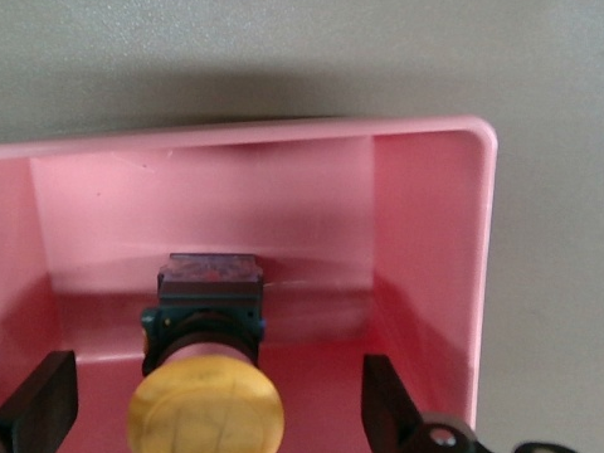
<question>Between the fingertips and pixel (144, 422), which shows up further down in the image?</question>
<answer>pixel (144, 422)</answer>
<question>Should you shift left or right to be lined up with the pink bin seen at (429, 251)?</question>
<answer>right</answer>
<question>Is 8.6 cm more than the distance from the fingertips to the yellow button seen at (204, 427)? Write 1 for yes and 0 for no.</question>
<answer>1</answer>
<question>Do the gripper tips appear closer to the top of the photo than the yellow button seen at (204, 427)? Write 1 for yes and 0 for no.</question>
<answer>1</answer>
